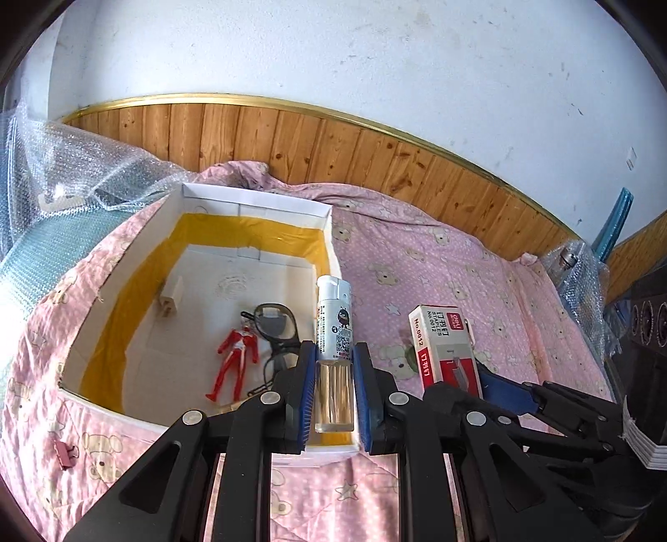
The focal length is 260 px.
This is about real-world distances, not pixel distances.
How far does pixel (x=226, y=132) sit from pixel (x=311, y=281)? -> Roughly 40.7 cm.
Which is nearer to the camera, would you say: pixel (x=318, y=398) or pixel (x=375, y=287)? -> Pixel (x=318, y=398).
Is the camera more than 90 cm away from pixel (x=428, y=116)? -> No.
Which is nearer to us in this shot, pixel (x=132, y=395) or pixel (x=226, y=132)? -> Pixel (x=132, y=395).
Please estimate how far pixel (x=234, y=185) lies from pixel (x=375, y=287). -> Roughly 36.4 cm.
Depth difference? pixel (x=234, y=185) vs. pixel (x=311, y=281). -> Roughly 9.0 cm.
